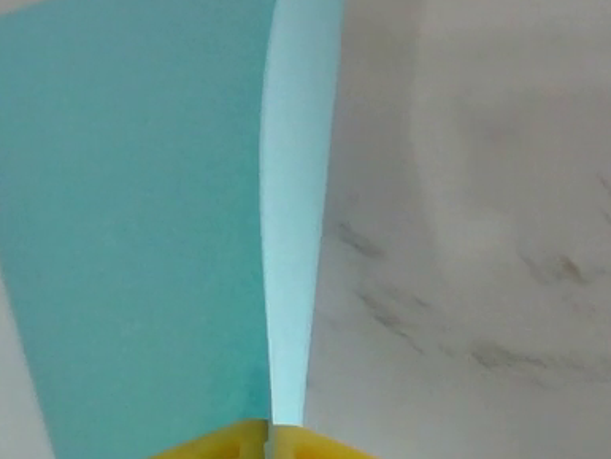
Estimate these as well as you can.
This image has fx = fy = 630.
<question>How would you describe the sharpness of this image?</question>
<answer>The image is rather soft and slightly blurry, with little fine detail.</answer>
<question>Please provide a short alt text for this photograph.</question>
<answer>A yellow-tipped gripper is positioned at the edge of a folded teal sheet on a pale, veined surface.</answer>
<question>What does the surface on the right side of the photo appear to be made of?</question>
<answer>Marble or a marble-patterned material</answer>
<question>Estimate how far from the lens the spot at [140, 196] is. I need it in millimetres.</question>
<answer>About 162 mm</answer>
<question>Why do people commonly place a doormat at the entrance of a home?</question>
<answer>A doormat allows people to wipe dirt and moisture from their shoes before entering.</answer>
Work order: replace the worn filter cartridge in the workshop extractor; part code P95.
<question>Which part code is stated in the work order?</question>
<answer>The part code stated in the work order is P95.</answer>
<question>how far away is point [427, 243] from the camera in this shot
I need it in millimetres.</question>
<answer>About 175 mm</answer>
